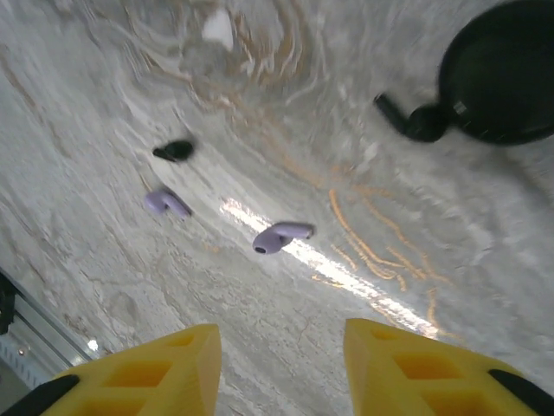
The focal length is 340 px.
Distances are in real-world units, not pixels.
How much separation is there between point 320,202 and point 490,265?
0.082m

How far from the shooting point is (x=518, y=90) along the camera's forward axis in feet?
0.376

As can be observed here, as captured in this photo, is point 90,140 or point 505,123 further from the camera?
point 90,140

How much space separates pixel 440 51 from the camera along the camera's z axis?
0.138m

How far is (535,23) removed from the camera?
11.0 centimetres

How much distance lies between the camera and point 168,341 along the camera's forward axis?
79mm

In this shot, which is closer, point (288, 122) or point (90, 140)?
point (288, 122)

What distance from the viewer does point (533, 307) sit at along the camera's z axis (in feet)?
0.466

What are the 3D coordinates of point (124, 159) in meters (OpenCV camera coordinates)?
(-0.108, -0.034, 0.235)

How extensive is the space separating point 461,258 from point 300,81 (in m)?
0.112

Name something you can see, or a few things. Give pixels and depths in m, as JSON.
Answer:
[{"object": "black earbud", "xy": [175, 151], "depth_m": 0.198}]

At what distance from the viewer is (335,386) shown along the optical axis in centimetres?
19.6

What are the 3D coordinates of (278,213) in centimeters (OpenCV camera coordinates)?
(0.0, 0.3, 18.9)

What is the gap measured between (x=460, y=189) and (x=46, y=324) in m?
0.387

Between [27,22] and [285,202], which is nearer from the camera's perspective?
[285,202]

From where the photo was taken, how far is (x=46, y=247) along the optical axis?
306mm

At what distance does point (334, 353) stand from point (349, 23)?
17.0cm

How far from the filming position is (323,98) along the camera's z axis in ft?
0.537
